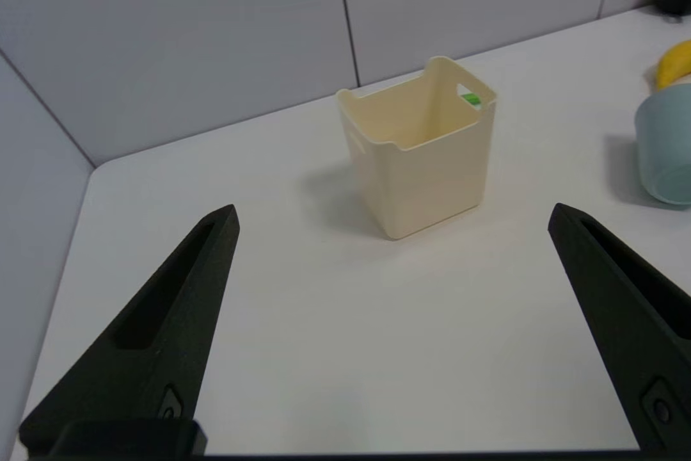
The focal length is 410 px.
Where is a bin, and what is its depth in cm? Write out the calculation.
Location: (417, 132)
Edge pixels: (406, 81), (453, 214)
Span in the image = sqrt((453 - 406)^2 + (214 - 81)^2) = 141 px
Physical span: about 13.9 cm
Distance = focal length * physical span / span in the image = 410 * 13.9 / 141 = 40.4 cm
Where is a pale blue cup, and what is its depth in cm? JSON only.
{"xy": [684, 148], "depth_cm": 35.3}
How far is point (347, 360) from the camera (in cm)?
33.7
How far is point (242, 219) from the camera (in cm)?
46.9
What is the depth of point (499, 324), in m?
0.337
